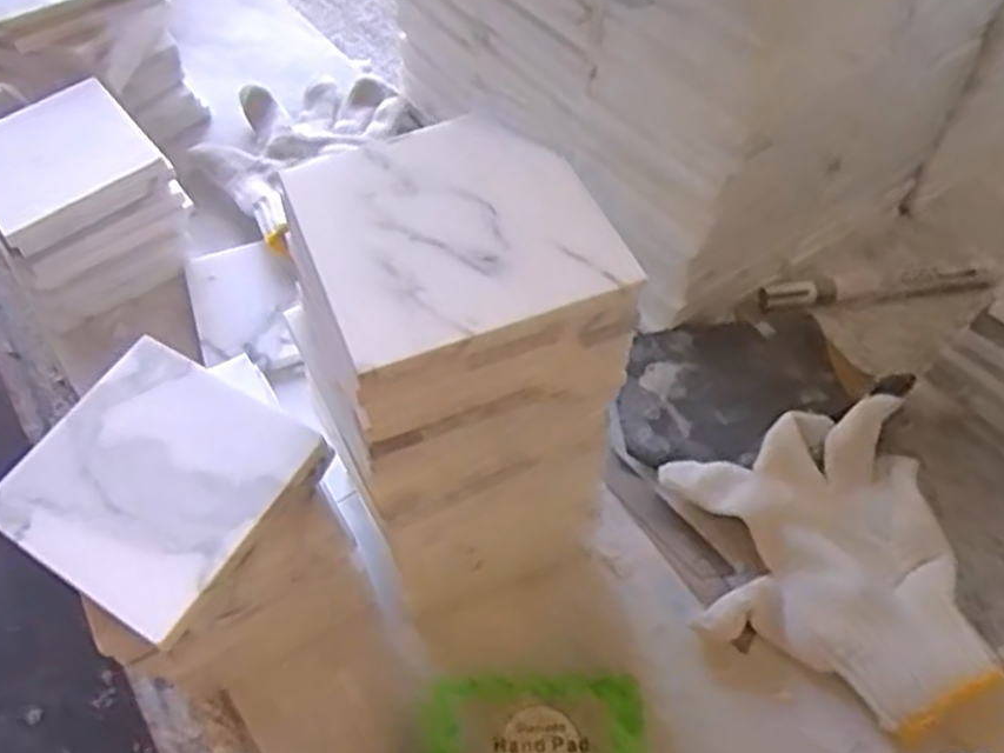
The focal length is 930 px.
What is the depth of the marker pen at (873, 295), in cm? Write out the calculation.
Edges: (757, 299), (995, 282)
Actual size parallel to the image plane ≈ 14.7 cm
Size in the image = √((995 − 757)² + (299 − 282)²) = 239 px
Depth = focal length × actual size / size in the image = 930 × 14.7 / 239 = 57.2 cm
